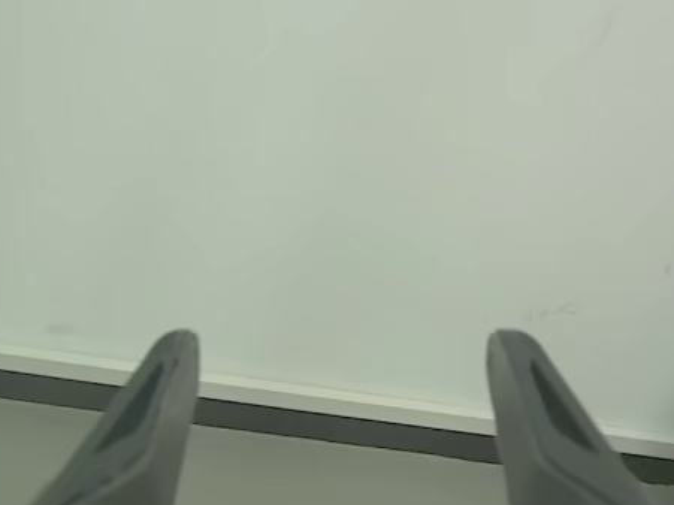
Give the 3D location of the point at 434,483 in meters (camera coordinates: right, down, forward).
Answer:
(0.109, 0.256, 0.785)

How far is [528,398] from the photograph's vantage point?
102mm

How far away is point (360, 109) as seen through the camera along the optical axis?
64.0 cm

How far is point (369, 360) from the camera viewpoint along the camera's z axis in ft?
2.482

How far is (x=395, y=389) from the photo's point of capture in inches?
30.48

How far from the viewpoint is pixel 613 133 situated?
657 mm

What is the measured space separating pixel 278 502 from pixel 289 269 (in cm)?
23.9

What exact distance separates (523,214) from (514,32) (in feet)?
0.542

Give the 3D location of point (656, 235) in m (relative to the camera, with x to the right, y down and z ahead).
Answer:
(0.310, -0.016, 0.703)

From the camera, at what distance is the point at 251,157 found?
2.149 feet

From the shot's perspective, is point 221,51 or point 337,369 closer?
point 221,51

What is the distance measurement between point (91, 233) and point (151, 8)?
21.2 cm

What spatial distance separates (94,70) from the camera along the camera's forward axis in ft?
2.028

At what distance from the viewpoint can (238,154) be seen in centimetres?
65.3

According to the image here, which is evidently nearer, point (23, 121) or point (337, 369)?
point (23, 121)

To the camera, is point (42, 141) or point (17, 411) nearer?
point (42, 141)

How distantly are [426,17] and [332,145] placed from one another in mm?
131

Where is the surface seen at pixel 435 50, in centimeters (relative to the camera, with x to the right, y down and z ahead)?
(8.3, -16.7, 62.0)

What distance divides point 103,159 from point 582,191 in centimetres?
43.4

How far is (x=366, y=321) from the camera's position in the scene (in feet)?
2.416

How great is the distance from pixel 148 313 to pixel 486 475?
41.4 cm
